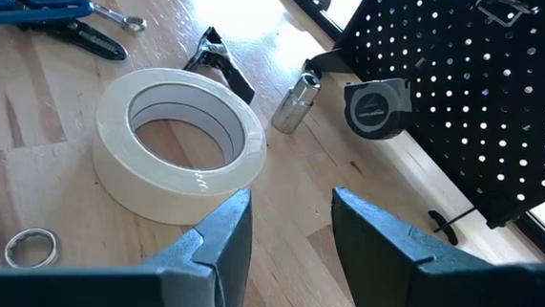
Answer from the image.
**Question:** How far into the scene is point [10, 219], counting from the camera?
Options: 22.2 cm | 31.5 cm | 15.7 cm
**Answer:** 15.7 cm

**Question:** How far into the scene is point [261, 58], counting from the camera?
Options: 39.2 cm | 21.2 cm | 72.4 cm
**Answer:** 39.2 cm

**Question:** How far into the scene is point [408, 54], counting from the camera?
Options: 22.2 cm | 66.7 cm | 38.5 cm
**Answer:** 38.5 cm

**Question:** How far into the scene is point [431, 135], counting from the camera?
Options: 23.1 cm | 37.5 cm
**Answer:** 37.5 cm

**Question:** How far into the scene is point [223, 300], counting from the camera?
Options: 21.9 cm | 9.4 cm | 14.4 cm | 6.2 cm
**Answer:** 6.2 cm

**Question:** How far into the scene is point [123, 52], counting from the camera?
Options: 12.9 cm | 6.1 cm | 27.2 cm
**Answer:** 27.2 cm

